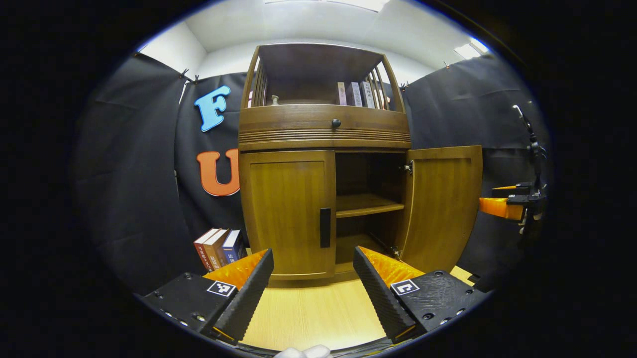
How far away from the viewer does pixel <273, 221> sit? 428 mm
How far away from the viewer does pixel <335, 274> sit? 547 mm
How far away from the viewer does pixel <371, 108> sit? 439 mm
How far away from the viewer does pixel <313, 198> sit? 438 mm
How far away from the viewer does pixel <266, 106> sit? 399 mm
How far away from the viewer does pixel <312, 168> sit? 430 mm
